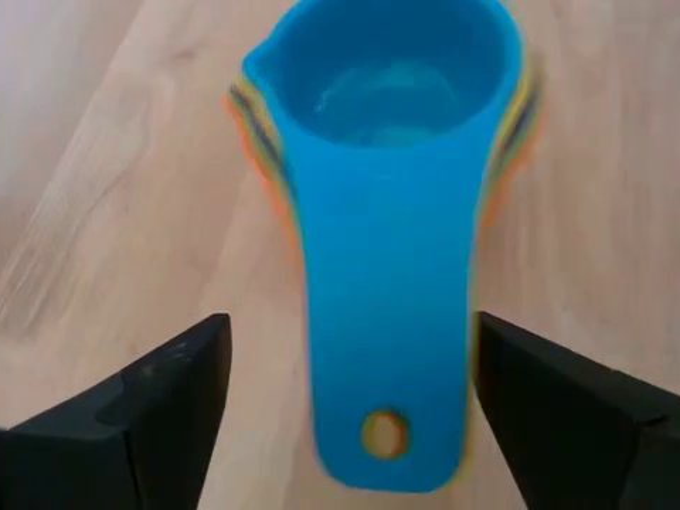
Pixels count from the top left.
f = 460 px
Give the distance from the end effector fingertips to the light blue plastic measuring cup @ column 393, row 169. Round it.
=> About 4 centimetres.
